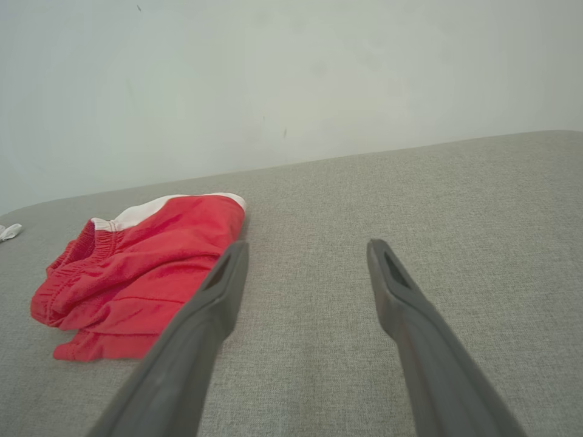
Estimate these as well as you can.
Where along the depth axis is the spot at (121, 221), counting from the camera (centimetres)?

31.4cm

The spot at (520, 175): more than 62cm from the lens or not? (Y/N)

N

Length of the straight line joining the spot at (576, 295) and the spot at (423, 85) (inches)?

17.2in

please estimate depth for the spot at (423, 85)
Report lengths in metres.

0.508m

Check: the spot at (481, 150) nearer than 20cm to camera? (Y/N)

N

